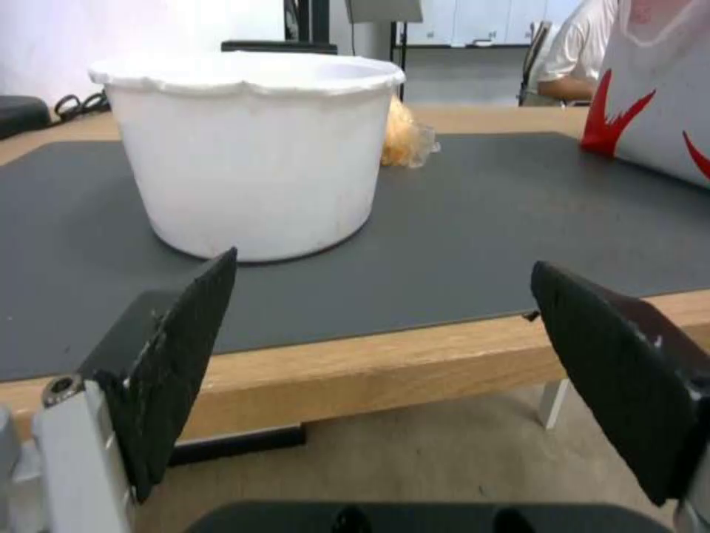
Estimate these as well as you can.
- What depth does the camera see the red-and-white takeout bag at column 657, row 95 at? (in m)
- around 0.419 m
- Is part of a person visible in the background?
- Yes, part of a person in a light-colored top can be seen in the background.
- Find the distance between the tan onion-like ball at column 402, row 141 and the camera. (in m)
- around 0.426 m
- Which is nearer to the camera, would you say: the surface at column 433, row 67 or the surface at column 290, row 207?
- the surface at column 290, row 207
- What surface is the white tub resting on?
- It is resting on a dark gray mat or panel on top of a table with a light wood edge.
- Seen from the camera, which is farther off, the white round bowl at column 251, row 155 or the surface at column 359, row 202?
- the surface at column 359, row 202
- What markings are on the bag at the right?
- It has pointed, jagged red shapes printed on it.
